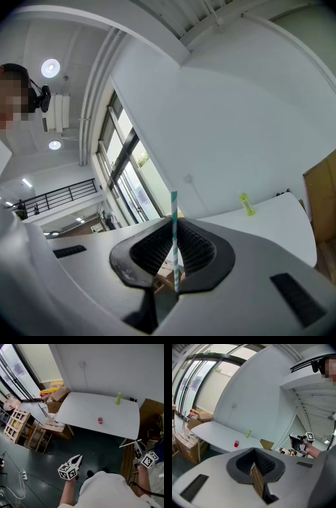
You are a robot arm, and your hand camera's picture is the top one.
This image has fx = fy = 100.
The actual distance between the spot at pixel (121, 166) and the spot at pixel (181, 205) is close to 2.24 m.
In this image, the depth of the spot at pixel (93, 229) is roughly 4.34 m.
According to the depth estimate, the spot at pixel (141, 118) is 1.48 m from the camera.
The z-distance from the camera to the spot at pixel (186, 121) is 1.02 m.
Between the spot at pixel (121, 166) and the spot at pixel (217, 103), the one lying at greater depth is the spot at pixel (121, 166).
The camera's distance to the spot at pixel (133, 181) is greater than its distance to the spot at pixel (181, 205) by 1.31 m.
